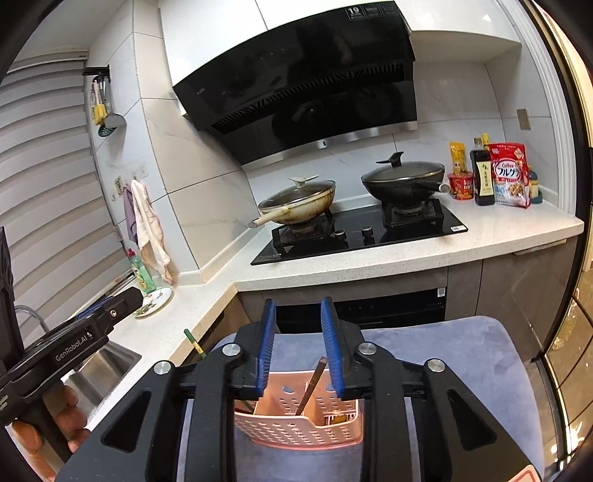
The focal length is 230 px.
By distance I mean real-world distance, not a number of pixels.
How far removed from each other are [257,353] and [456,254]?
61.7cm

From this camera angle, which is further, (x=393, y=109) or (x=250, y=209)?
(x=250, y=209)

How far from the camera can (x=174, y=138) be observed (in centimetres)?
72.2

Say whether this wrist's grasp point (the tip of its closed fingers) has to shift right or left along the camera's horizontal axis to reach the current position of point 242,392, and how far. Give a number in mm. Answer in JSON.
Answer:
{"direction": "left", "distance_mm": 19}

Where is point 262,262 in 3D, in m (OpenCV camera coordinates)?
(-0.127, 0.047, 0.819)

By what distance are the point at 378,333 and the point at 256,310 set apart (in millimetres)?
481

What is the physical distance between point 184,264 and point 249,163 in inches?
24.12

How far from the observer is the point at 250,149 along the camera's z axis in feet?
3.357

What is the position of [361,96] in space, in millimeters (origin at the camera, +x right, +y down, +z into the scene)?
(259, -616, 756)

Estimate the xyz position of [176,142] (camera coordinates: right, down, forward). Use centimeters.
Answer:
(-47.3, -41.7, 73.5)

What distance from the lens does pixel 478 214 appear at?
637 millimetres

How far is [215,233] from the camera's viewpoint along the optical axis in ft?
3.001

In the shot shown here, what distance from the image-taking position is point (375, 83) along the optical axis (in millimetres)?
690

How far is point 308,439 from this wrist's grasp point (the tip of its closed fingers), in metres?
0.242

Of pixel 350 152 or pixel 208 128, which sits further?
pixel 350 152

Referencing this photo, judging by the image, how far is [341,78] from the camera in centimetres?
66.4

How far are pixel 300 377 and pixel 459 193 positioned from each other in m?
0.965

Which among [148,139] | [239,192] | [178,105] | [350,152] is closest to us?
[148,139]

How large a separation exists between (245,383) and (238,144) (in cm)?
111.8

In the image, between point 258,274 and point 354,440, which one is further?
point 258,274

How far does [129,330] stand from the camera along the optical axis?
619 mm

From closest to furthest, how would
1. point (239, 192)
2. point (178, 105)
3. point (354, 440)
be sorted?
point (354, 440), point (178, 105), point (239, 192)

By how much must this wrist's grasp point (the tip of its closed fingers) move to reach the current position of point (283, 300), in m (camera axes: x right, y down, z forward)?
(-0.049, 0.133, 0.614)

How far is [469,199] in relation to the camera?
778 millimetres

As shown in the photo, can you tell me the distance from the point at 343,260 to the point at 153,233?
69.1 cm

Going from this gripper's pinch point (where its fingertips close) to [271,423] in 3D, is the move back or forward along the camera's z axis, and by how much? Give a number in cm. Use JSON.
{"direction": "forward", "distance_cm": 8.0}

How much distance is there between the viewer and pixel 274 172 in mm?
1162
